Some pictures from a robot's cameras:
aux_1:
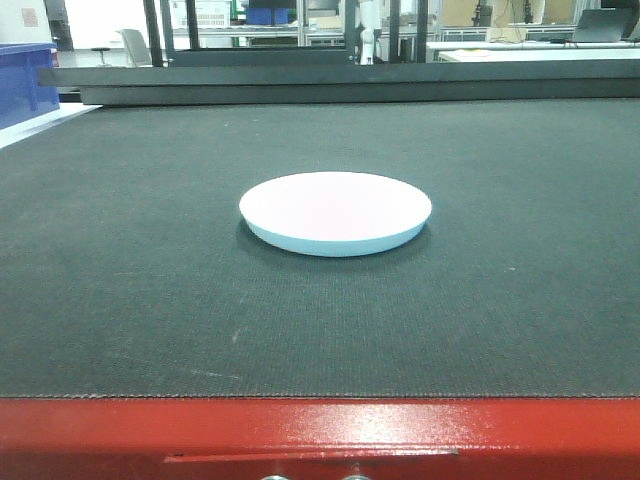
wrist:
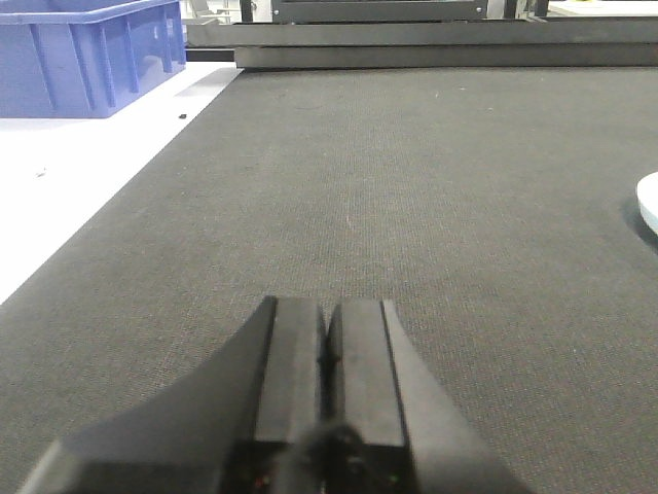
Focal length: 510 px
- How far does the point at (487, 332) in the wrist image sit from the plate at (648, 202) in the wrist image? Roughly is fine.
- 242 mm
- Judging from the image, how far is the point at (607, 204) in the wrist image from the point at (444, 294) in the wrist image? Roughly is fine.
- 213 mm
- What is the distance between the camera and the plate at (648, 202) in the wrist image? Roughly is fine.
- 441 mm
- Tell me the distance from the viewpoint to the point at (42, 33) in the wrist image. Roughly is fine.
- 779 mm
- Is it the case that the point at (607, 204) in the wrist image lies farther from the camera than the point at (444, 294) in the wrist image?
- yes
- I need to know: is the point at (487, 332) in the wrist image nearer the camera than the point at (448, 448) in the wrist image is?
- no
